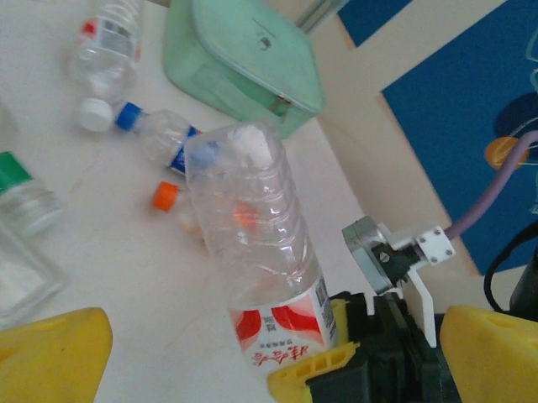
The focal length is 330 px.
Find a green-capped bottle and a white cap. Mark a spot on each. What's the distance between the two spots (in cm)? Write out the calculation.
Green-capped bottle: pixel (22, 189), depth ~ 25.3 cm
White cap: pixel (96, 115), depth ~ 32.3 cm
Gap in the image plane ~ 7.8 cm
Depth gap = 32.3 - 25.3 = 7.0 cm
Straight-line distance = sqrt(gap in the image plane**2 + depth gap**2) = sqrt(7.8**2 + 7.0**2) = 10.5 cm
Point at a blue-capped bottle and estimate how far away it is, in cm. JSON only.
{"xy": [160, 135], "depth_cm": 36.9}
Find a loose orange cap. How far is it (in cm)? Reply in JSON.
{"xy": [166, 196], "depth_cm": 34.1}
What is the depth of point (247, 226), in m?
0.20
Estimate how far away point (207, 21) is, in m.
0.44
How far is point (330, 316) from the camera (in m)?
0.22
